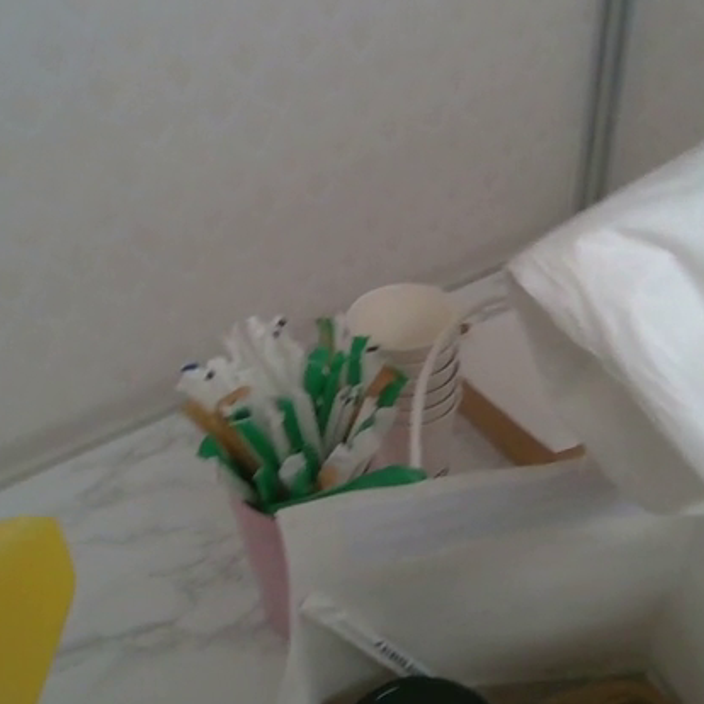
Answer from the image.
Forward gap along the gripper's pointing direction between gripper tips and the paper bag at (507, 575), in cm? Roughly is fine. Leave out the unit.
17

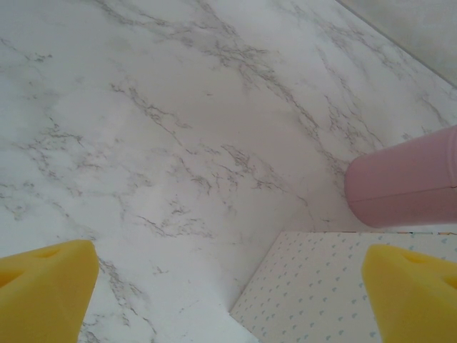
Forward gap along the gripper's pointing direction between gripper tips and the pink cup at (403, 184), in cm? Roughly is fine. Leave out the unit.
19

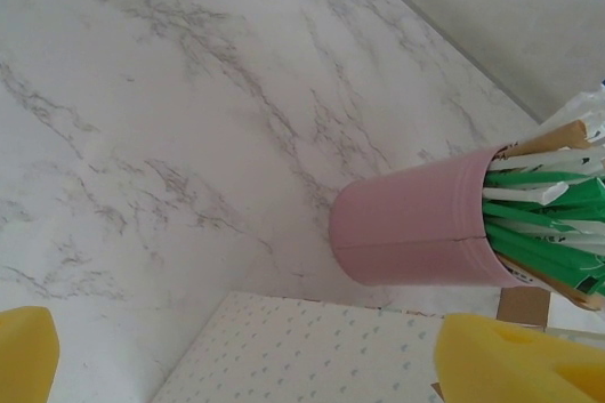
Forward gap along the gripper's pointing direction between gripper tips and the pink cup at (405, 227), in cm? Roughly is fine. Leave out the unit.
22

